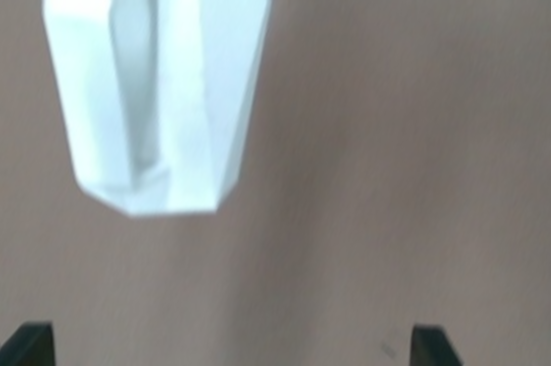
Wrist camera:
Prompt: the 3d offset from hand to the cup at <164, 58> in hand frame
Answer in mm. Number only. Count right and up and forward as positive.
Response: [-29, 85, 69]

